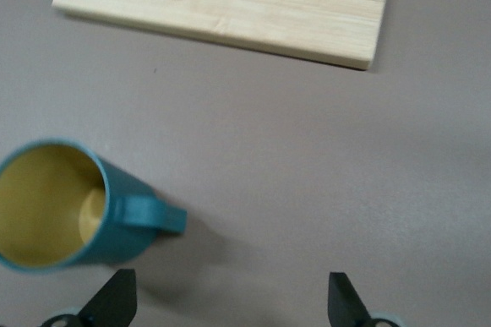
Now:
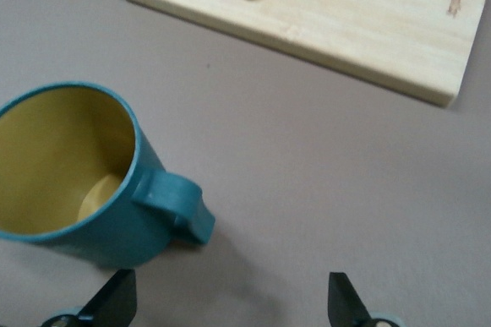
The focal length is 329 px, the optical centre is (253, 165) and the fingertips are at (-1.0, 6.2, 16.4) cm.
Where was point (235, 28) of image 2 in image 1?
[170, 29]
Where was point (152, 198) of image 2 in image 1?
[129, 219]
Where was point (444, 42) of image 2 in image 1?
[359, 8]
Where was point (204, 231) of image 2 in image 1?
[179, 225]
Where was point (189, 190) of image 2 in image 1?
[156, 206]
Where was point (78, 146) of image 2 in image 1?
[61, 179]
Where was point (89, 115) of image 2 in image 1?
[62, 157]
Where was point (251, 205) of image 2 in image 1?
[214, 190]
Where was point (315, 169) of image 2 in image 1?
[265, 149]
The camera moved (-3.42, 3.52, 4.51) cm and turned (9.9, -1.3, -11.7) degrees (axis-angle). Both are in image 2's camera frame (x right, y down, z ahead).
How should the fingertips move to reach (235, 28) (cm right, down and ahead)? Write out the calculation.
Same point in image 1: (170, 29)
Lens distortion: small
With the camera's turn undone = (170, 29) rotated by (-9.9, 1.3, 11.7) degrees = (204, 80)
Disparity in y = 80 - 28 = 52 px
Pixels from centre = 80 - 165 = -85 px
Depth = (focal length * move down - pixels from centre * move ahead) / disparity = (329 * 3.52 - (-85) * 4.51) / 52 = (1158.08 - (-383.35)) / 52 = 1541.43 / 52 = 29.6 cm
Right of the camera: about -1.7 cm
Down from the camera: about -12.5 cm
From the fingertips = (right, down, depth) - fingertips = (-1.7, -12.5, 29.6) - (-1.0, 6.2, 16.4) = (-0.7, -18.7, 13.2) cm
Between the fingers? no
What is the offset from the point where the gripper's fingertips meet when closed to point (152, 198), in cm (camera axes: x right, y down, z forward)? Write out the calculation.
Same point in image 1: (129, 219)
Lens distortion: small
With the camera's turn undone = (129, 219) rotated by (-9.9, 1.3, 11.7) degrees = (118, 252)
Disparity in y = 252 - 198 = 54 px
Pixels from centre = 252 - 165 = 87 px
Depth = (focal length * move down - pixels from centre * move ahead) / disparity = (329 * 3.52 - 87 * 4.51) / 54 = (1158.08 - 392.37) / 54 = 765.71 / 54 = 14.2 cm
Right of the camera = (x - centre x) * depth / focal length = (152 - 253) * 14.2 / 329 = -4.4 cm
Down from the camera = (y - centre y) * depth / focal length = (198 - 165) * 14.2 / 329 = 1.4 cm
From the fingertips = (right, down, depth) - fingertips = (-4.4, 1.4, 14.2) - (-1.0, 6.2, 16.4) = (-3.4, -4.8, -2.2) cm
Between the fingers? no
